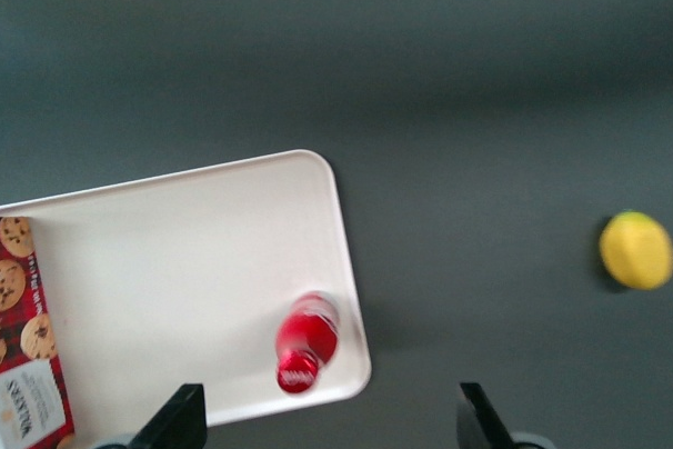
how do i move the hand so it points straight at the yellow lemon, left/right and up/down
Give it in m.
right: 0.293, up: 0.018
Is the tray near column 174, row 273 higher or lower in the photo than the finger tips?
higher
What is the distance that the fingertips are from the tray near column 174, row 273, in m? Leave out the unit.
0.341
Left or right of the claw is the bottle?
left
